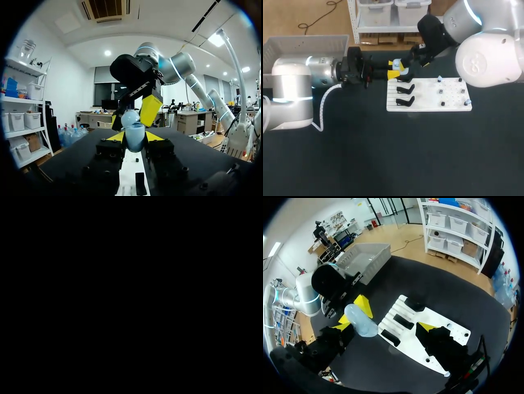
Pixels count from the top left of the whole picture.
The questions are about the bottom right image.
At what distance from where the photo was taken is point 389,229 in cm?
256.3

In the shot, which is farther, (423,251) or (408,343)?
(423,251)

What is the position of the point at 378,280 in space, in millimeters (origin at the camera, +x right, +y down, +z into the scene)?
(-43, -54, 383)

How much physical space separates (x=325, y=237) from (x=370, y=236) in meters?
1.85

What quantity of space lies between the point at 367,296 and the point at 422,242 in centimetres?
194.5

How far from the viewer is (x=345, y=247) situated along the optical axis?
2918 millimetres

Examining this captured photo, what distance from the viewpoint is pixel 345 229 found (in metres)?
2.63

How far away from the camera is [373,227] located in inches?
129.62

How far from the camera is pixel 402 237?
1.99 m

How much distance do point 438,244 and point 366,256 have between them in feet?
4.27

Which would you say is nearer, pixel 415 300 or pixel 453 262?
pixel 415 300

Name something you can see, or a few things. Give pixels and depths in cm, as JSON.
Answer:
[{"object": "case", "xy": [361, 320], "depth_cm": 10.9}, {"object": "box", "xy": [367, 259], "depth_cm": 51.3}, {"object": "stand board", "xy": [410, 340], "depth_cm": 22.3}]

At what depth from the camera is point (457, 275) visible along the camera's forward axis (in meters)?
1.02

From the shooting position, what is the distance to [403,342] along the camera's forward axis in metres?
0.23

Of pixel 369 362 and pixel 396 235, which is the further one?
pixel 396 235

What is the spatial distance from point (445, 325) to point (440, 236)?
144.7 cm

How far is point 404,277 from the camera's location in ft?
1.14

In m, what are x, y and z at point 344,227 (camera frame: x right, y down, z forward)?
(-1.965, -2.931, 2.596)
